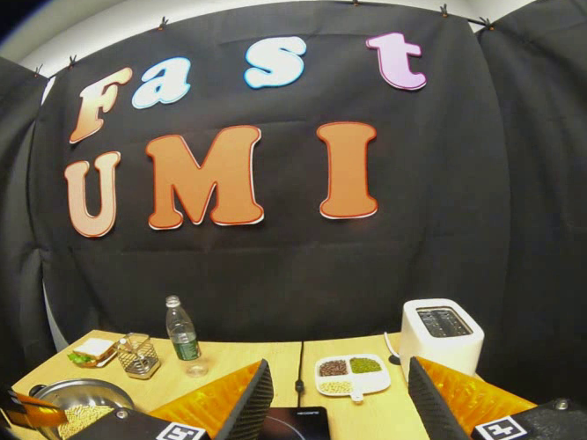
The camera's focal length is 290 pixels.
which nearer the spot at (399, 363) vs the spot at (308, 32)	spot at (399, 363)
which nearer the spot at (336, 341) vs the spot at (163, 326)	spot at (336, 341)
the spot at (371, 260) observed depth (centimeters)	75
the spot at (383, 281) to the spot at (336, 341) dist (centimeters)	24
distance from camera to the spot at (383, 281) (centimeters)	75
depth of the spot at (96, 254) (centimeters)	77
